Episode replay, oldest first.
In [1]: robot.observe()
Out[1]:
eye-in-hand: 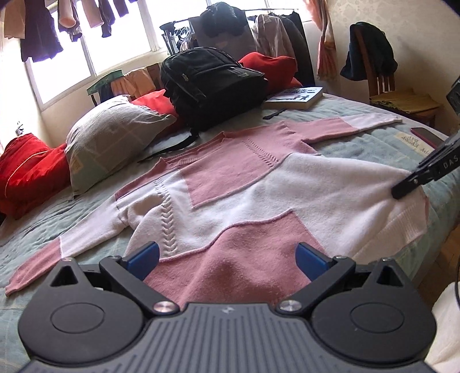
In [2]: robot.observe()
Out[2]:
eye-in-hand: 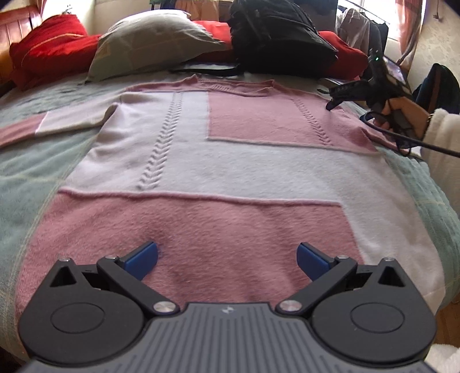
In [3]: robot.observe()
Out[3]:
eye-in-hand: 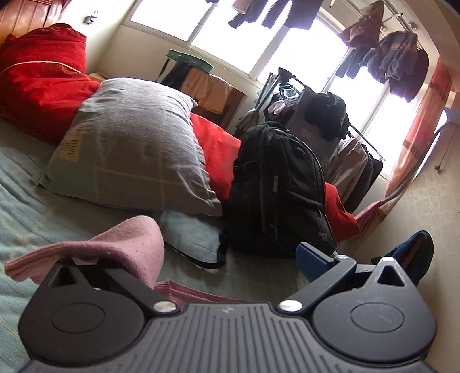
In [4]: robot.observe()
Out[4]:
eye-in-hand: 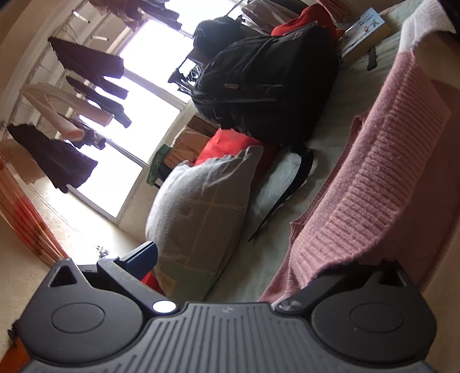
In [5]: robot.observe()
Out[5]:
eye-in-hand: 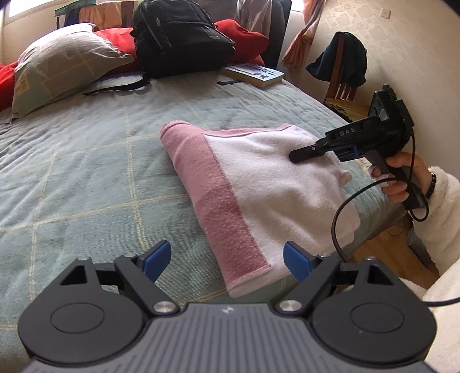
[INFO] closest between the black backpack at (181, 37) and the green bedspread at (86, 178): green bedspread
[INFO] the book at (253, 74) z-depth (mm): 748
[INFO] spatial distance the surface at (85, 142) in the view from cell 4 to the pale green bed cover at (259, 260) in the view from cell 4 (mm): 2098
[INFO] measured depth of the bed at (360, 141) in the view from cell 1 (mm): 437
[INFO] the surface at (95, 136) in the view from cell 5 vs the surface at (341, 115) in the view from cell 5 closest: surface at (95, 136) in the view from cell 5
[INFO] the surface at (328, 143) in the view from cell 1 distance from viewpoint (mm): 449
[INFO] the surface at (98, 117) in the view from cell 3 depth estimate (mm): 456
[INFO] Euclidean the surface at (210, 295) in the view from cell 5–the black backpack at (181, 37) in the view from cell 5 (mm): 701
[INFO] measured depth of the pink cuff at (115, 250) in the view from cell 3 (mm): 87
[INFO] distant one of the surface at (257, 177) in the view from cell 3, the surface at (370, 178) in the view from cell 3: surface at (370, 178) in the view from cell 3
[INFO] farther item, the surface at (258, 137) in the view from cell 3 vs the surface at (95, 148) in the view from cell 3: surface at (258, 137) in the view from cell 3
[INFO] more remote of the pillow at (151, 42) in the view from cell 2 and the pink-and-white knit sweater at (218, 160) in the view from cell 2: pillow
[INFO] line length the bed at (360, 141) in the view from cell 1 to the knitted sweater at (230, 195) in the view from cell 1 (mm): 347
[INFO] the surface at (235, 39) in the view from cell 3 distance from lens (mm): 1855
